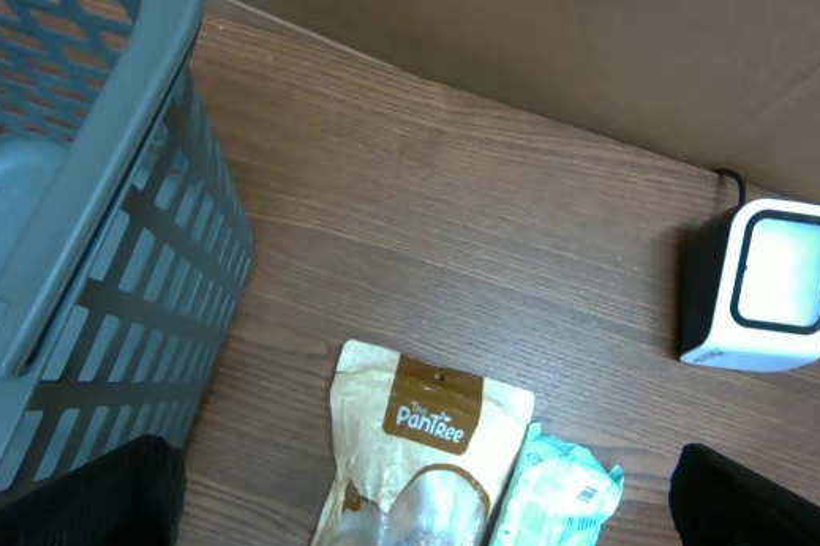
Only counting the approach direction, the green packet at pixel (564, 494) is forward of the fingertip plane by 19.8 centimeters.
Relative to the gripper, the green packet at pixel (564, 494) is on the right.
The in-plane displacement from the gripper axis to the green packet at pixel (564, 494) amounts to 10.3 centimeters to the right and 23.0 centimeters down.
